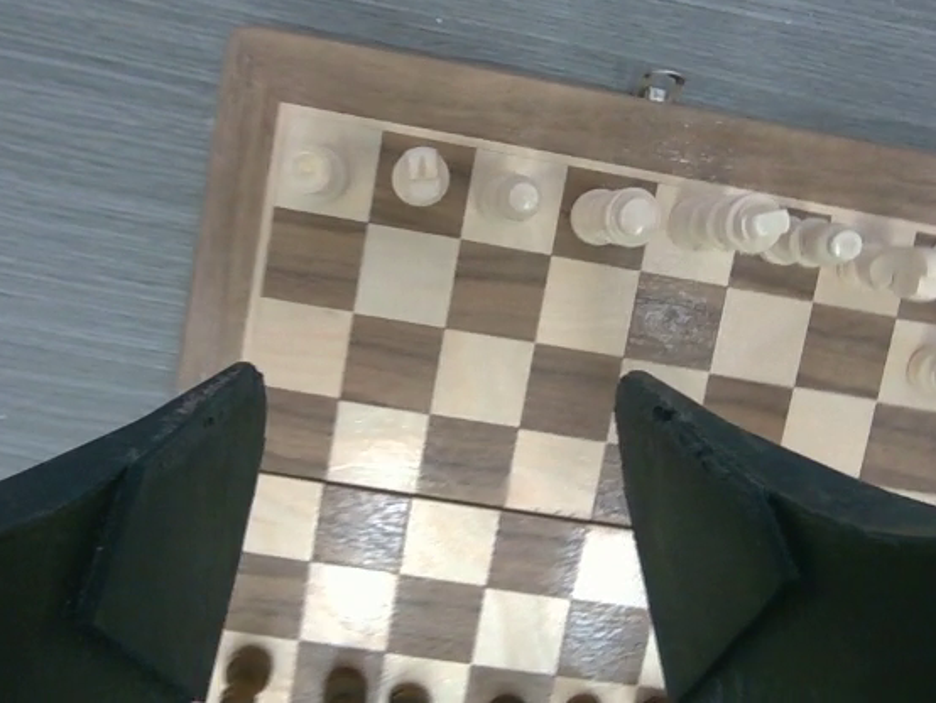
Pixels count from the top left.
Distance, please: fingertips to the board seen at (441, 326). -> About 0.094 meters.
